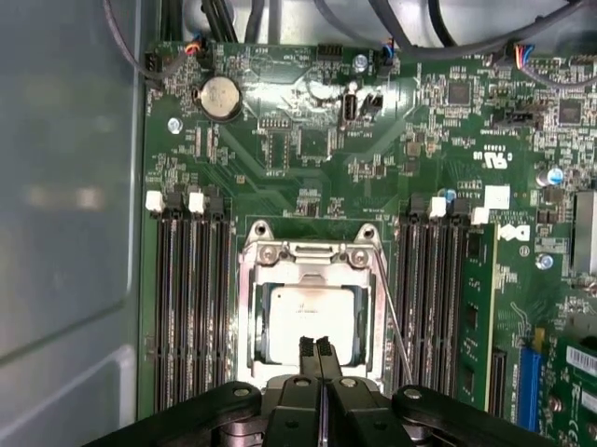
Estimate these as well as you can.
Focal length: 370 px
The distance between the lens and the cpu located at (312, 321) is 19 centimeters.
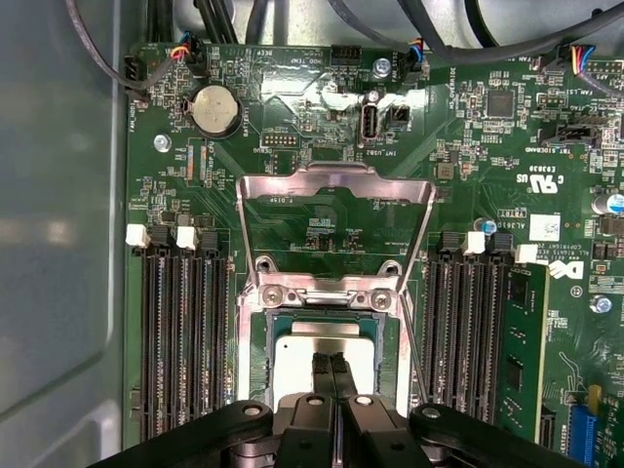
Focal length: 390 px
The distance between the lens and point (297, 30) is 18 centimeters.
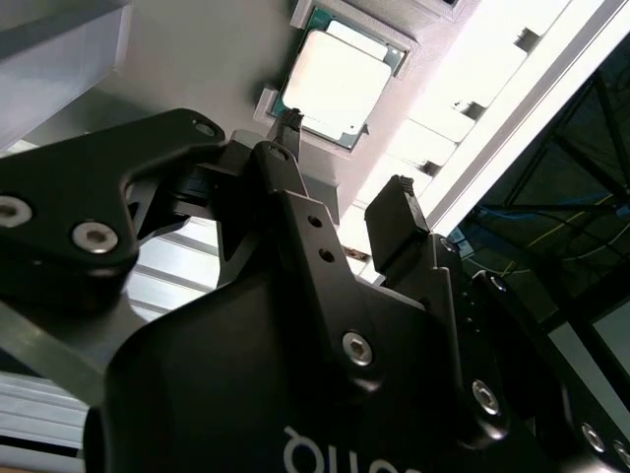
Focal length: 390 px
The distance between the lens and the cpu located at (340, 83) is 18 centimeters.
